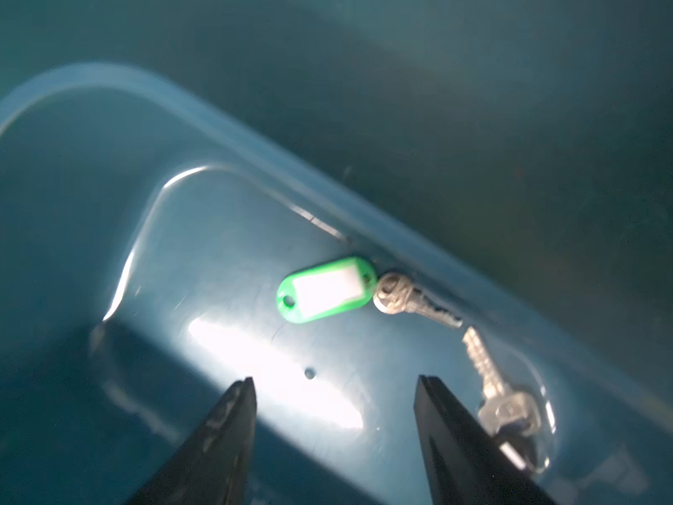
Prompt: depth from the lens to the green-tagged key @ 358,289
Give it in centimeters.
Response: From the viewpoint of this photo, the green-tagged key @ 358,289 is 12.9 centimeters away.

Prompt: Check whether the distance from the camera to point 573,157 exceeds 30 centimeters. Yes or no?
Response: no

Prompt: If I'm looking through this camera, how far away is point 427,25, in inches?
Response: The estimated depth of point 427,25 from the camera is 4.9 inches.

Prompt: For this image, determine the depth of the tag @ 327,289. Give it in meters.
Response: In camera coordinates, the tag @ 327,289 has a depth of 0.130 meters.

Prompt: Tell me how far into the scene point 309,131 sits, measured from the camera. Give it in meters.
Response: The distance between the lens and point 309,131 is 0.132 meters.

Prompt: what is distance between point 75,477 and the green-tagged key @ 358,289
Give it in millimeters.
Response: Point 75,477 and the green-tagged key @ 358,289 are 127 millimeters apart.

